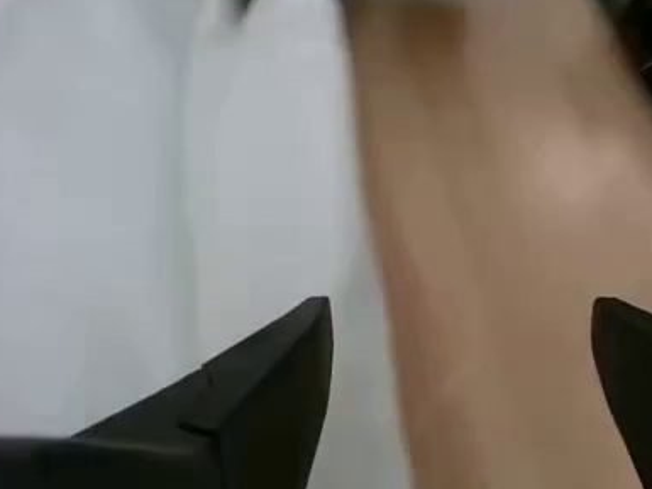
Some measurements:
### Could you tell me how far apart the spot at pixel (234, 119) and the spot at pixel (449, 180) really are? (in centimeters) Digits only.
8.8

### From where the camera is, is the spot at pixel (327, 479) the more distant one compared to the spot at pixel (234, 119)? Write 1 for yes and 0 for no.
0

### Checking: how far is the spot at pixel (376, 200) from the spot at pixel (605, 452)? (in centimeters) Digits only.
12.4

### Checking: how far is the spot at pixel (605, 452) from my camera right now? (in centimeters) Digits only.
18.3

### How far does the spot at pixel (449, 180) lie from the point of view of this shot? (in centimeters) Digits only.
22.4

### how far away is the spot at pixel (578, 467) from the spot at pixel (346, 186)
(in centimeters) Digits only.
12.8

